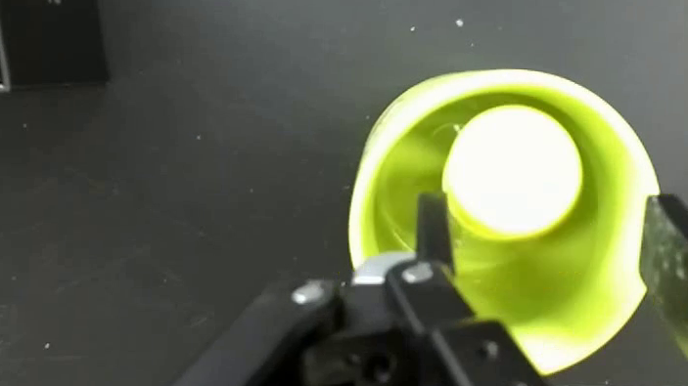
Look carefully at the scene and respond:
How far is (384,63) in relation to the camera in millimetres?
282

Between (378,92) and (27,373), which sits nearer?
(378,92)

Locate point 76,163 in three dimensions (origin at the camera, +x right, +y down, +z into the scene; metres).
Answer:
(-0.104, -0.012, 0.295)

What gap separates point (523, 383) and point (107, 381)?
25.6 centimetres

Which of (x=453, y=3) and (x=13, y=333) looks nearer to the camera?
(x=453, y=3)

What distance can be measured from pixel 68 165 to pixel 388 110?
12.7 centimetres

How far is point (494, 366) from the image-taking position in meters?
0.09

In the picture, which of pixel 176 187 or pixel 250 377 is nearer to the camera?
pixel 250 377

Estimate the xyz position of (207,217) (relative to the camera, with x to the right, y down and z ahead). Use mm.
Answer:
(-54, 10, 296)

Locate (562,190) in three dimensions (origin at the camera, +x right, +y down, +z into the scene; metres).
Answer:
(0.051, -0.001, 0.163)

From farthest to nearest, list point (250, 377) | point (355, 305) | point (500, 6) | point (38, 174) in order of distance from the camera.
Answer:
point (38, 174)
point (500, 6)
point (355, 305)
point (250, 377)

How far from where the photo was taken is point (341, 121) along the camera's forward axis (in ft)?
0.94

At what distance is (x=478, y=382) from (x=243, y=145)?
0.699 feet

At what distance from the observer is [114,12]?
11.15 inches

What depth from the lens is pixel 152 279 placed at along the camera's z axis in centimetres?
30.2

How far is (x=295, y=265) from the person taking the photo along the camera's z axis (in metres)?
0.30

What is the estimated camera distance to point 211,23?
28.2 cm

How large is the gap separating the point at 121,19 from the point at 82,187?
0.223ft

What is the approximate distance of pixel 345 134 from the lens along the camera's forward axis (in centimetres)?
28.8

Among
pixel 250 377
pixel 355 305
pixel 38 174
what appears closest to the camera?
pixel 250 377

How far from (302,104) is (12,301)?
5.54 inches

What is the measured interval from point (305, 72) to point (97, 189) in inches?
3.71

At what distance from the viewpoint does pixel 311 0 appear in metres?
0.28
